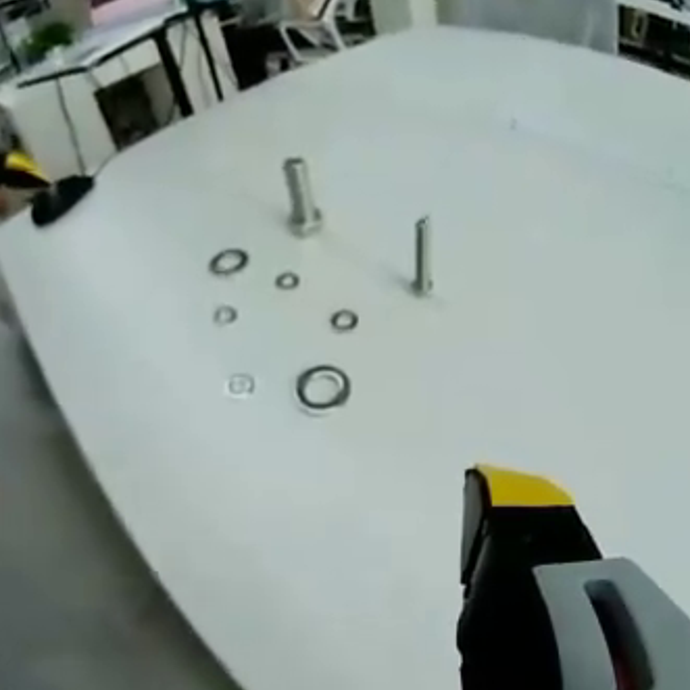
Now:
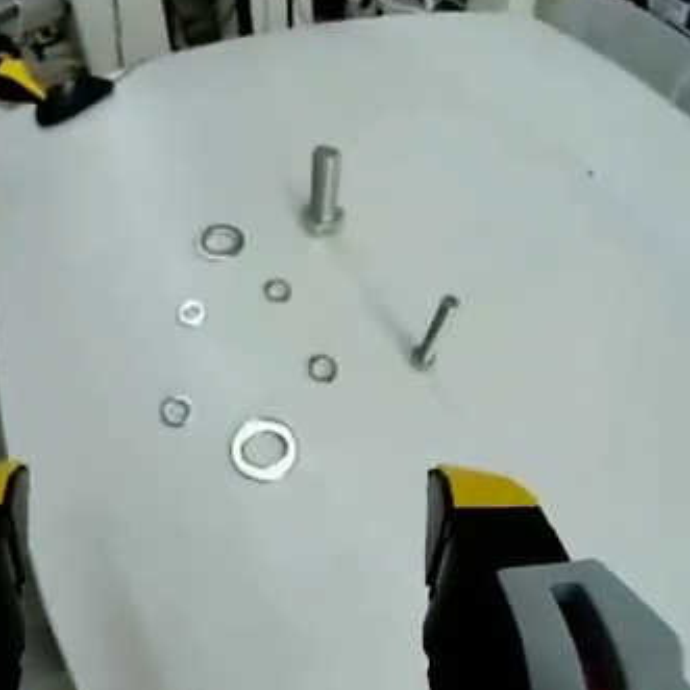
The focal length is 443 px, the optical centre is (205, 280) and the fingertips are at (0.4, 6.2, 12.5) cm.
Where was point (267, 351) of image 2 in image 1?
[296, 323]
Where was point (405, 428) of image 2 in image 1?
[425, 345]
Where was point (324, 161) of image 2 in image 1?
[294, 169]
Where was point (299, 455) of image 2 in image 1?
[350, 386]
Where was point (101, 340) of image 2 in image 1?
[156, 357]
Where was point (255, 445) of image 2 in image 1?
[313, 388]
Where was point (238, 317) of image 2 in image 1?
[263, 308]
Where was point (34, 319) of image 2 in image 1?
[89, 364]
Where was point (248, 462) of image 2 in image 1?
[312, 402]
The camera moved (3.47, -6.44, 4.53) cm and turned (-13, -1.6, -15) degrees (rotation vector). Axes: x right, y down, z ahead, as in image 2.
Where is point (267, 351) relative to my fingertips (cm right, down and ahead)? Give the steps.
Match in image 1: (296, 323)
Lens distortion: small
With the camera's turn undone = (296, 323) rotated by (13, 1.6, 15) degrees = (307, 247)
Disparity in y = 247 - 351 = -104 px
Pixels from centre = 247 - 280 = -33 px
Depth = (focal length · move down - pixels from centre · move ahead) / disparity = (443 · (-6.44) - (-33) · 4.53) / (-104) = (-2852.92 - (-149.49)) / (-104) = -2703.43 / (-104) = 26.0 cm
Right of the camera = (x - centre x) · depth / focal length = (267 - 205) · 26.0 / 443 = 3.6 cm
Down from the camera = (y - centre y) · depth / focal length = (351 - 280) · 26.0 / 443 = 4.2 cm
From the fingertips = (right, down, depth) - fingertips = (3.6, 4.2, 26.0) - (0.4, 6.2, 12.5) = (3.2, -2.0, 13.5) cm
Between the fingers? no
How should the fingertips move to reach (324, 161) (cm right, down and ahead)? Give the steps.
Match in image 1: (294, 169)
Lens distortion: small
With the camera's turn undone = (294, 169) rotated by (13, 1.6, 15) degrees = (357, 86)
Disparity in y = 86 - 161 = -75 px
Pixels from centre = 86 - 280 = -194 px
Depth = (focal length · move down - pixels from centre · move ahead) / disparity = (443 · (-6.44) - (-194) · 4.53) / (-75) = (-2852.92 - (-878.82)) / (-75) = -1974.1 / (-75) = 26.3 cm
Right of the camera ≈ 7.4 cm
Down from the camera ≈ -7.4 cm
From the fingertips = (right, down, depth) - fingertips = (7.4, -7.4, 26.3) - (0.4, 6.2, 12.5) = (7.0, -13.6, 13.8) cm
Between the fingers? no
